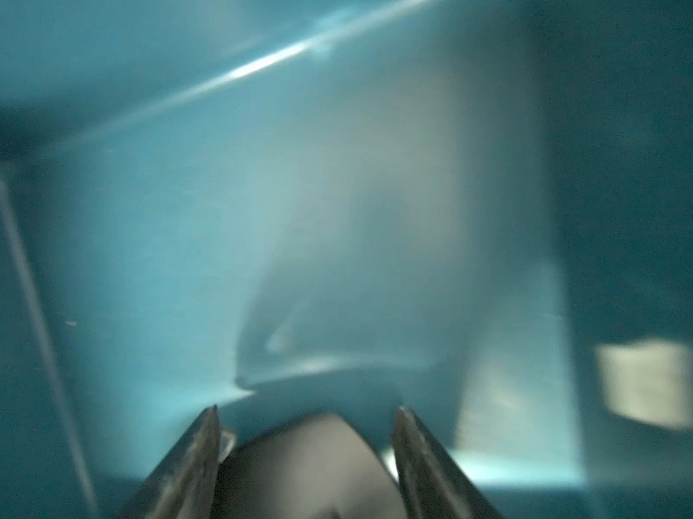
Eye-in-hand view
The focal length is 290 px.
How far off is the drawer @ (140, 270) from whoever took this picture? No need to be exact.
About 10 centimeters

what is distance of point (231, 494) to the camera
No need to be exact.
About 10 centimeters

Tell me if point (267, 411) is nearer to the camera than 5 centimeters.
No

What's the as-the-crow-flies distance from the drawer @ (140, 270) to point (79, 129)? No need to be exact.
About 5 centimeters

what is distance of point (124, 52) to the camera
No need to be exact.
About 8 centimeters

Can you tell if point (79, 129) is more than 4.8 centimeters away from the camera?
Yes

